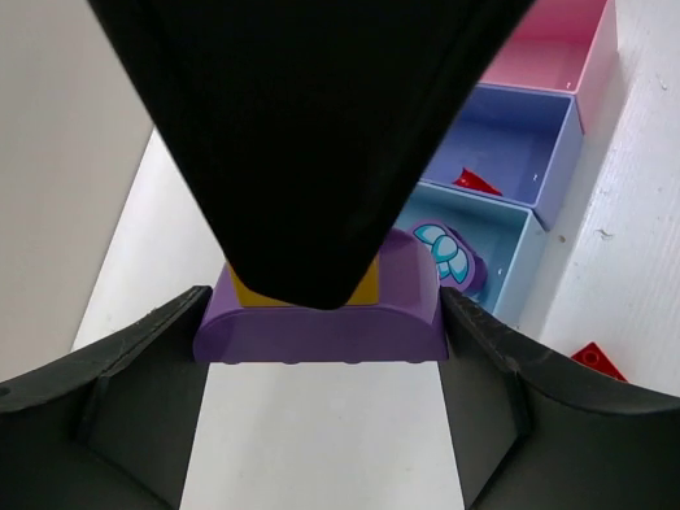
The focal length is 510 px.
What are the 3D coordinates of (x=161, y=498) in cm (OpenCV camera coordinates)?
(-3.7, 5.1, 10.6)

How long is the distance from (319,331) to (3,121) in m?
0.503

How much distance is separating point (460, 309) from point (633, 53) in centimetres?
33.9

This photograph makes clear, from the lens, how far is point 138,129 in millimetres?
594

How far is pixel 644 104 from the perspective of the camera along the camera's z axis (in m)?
0.349

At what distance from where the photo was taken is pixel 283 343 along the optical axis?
12.4 centimetres

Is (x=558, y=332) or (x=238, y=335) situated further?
(x=558, y=332)

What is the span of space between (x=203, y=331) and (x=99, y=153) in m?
0.519

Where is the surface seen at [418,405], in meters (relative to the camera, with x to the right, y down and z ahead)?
(0.060, 0.115, 0.390)

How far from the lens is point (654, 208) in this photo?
1.096 ft

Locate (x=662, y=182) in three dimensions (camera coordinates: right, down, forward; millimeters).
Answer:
(216, -49, 335)

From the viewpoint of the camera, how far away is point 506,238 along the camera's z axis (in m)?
0.376

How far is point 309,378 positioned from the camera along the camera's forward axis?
0.442 meters

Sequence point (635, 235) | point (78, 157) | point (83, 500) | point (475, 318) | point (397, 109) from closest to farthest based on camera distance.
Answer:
point (397, 109) < point (83, 500) < point (475, 318) < point (635, 235) < point (78, 157)

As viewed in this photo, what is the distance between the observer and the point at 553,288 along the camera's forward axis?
0.357 metres

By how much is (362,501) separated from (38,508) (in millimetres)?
372

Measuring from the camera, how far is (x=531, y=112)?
0.344m

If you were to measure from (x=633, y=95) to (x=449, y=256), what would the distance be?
0.568 ft

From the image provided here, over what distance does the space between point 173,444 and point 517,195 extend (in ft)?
1.070

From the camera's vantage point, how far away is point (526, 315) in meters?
0.364

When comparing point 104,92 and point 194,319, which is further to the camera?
point 104,92

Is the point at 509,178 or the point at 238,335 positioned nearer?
the point at 238,335

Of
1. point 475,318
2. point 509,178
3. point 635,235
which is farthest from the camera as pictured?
point 509,178
